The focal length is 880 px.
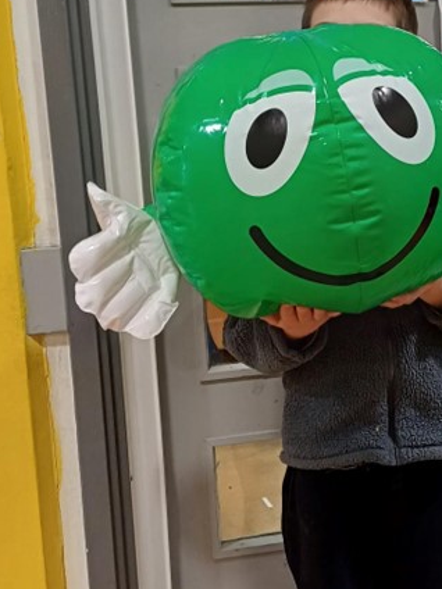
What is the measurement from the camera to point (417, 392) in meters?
1.17

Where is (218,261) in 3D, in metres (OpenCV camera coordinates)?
(0.00, -0.03, 0.90)

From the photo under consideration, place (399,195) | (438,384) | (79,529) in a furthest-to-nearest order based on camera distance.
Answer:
(79,529)
(438,384)
(399,195)

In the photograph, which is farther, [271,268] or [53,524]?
[53,524]

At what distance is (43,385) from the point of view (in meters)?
1.35

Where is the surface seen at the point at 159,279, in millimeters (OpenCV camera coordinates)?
(-69, -17, 1008)

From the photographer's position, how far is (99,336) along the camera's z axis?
1.35 meters

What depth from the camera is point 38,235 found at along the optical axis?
1.32 meters

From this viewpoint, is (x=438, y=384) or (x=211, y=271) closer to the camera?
(x=211, y=271)

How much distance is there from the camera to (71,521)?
1389mm

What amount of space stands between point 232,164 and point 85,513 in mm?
725

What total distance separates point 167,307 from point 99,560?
560mm

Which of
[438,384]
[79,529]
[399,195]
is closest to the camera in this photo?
[399,195]

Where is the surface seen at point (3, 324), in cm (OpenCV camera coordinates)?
(-31, 4, 131)

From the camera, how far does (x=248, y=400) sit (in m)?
1.45

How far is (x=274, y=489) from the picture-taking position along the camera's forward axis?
152 centimetres

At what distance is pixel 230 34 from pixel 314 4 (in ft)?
0.83

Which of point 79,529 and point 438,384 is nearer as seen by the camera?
point 438,384

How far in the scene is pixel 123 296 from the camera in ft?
3.24

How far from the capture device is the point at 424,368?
1.17m

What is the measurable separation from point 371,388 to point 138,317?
1.16ft

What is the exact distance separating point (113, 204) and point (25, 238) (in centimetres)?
37

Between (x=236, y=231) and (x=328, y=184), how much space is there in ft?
0.34
